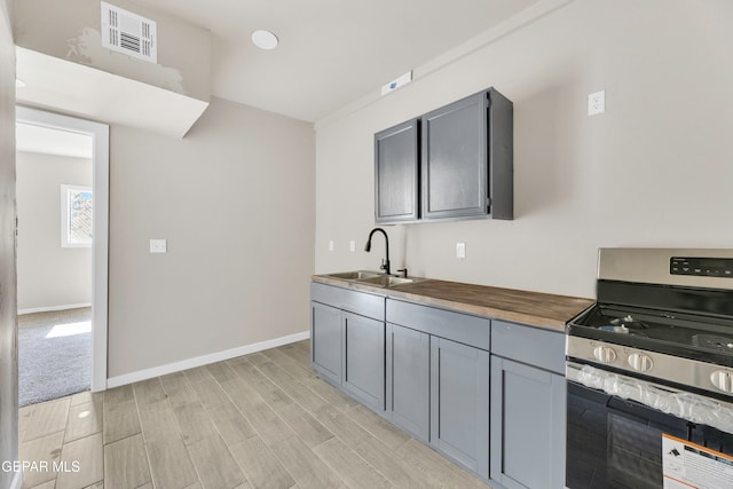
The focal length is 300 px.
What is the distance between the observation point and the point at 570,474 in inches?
48.3

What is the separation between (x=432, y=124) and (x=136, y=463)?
108 inches

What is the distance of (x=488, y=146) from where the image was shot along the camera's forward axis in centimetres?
181

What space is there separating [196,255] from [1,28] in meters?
2.01

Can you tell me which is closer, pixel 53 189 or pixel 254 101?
pixel 254 101

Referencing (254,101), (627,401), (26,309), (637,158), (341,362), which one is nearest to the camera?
(627,401)

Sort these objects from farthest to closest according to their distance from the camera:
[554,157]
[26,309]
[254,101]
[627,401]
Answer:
1. [26,309]
2. [254,101]
3. [554,157]
4. [627,401]

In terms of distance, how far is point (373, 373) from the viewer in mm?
2135

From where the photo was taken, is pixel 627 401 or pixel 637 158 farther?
pixel 637 158

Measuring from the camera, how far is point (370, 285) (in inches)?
85.8

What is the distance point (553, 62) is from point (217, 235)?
3158 mm

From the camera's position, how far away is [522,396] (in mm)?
1377

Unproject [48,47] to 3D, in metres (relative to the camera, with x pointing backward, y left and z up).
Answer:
(-1.67, 1.75, 1.08)

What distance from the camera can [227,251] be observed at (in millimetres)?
3225

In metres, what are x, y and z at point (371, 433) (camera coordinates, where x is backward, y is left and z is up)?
(-1.98, -0.03, -1.23)

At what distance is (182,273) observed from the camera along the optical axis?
2973mm

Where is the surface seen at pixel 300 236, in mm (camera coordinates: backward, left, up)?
(-3783, 818, 100)

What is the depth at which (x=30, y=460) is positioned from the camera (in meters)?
1.74

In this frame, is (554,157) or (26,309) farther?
(26,309)

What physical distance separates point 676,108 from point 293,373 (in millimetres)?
3171

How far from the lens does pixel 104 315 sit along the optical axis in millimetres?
2555

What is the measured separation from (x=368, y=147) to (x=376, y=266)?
1.22m

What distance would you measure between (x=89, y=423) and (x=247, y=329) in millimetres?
1424
